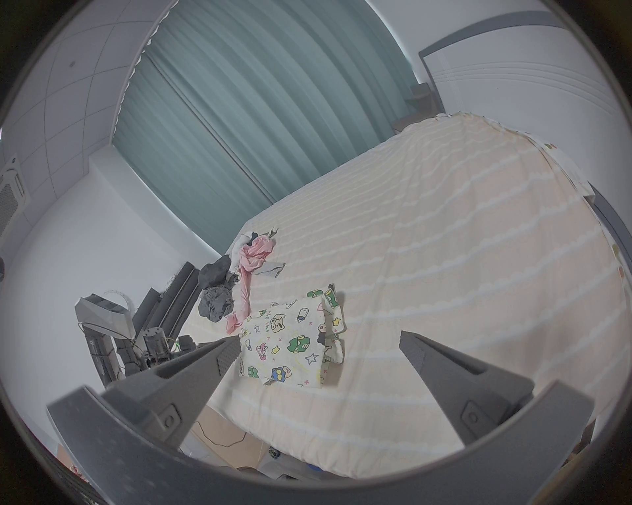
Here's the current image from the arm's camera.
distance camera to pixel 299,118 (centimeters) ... 117.1
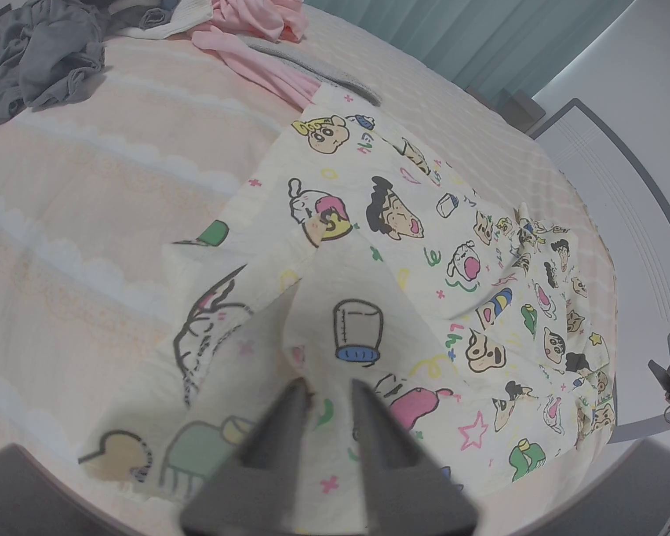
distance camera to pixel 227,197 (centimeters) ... 12.0
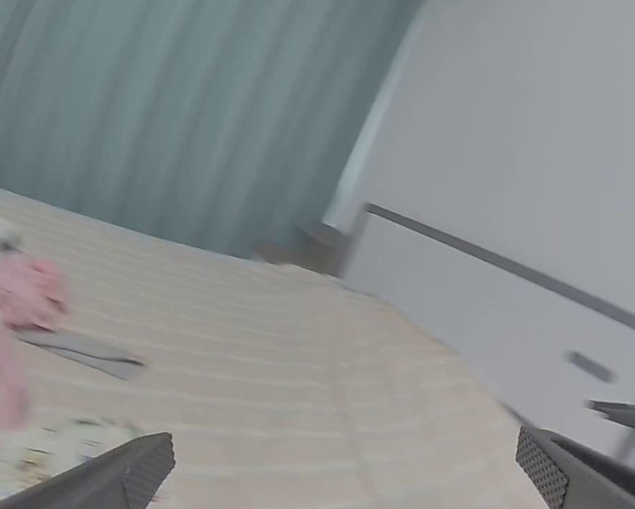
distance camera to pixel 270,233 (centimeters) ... 202.3
